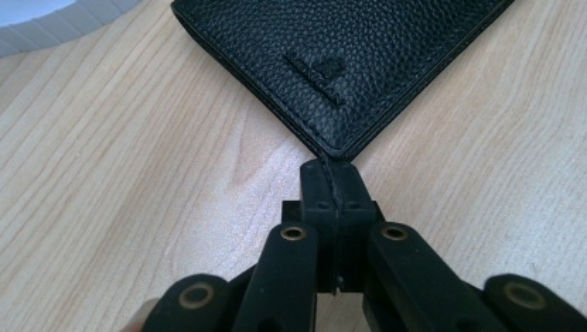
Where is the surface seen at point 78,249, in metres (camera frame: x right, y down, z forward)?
(-0.082, 0.032, 0.117)

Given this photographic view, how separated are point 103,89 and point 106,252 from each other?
0.069 metres

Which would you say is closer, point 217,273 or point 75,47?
point 217,273

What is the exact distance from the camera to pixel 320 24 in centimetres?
11.3

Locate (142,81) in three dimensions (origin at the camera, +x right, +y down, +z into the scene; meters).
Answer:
(-0.065, -0.037, 0.132)

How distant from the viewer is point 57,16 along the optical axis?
0.428 feet

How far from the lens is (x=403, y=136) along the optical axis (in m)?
0.116

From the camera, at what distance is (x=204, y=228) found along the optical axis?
0.115m

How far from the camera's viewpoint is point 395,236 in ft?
0.234

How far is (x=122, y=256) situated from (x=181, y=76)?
7.6 centimetres

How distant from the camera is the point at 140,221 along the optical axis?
0.117m

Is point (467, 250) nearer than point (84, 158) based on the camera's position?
Yes

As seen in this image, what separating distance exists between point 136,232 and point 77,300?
32 mm

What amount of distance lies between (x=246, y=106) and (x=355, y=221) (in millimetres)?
71

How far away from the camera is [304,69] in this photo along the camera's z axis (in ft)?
0.357

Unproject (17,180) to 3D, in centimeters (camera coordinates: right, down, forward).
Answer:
(-11.4, 0.6, 12.7)

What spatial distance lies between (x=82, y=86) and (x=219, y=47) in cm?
6.9

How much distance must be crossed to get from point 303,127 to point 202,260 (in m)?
0.060

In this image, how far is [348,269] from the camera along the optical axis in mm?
79

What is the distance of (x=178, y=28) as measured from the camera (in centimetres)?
13.7

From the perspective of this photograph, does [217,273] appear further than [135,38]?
No
